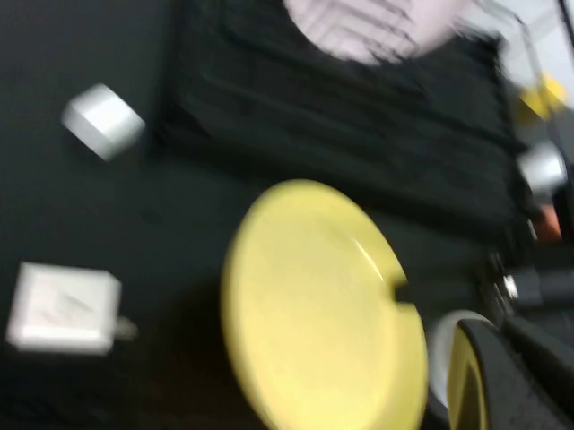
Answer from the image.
**Question:** Guess how far pixel [553, 231] is from the lens.
**Answer:** 60.4 centimetres.

**Question:** How far is pixel [53, 306] away from pixel [481, 71]?
**Answer:** The distance is about 63.5 centimetres.

**Question:** Report the depth value at pixel [270, 177].
**Answer:** 51.2 centimetres from the camera.

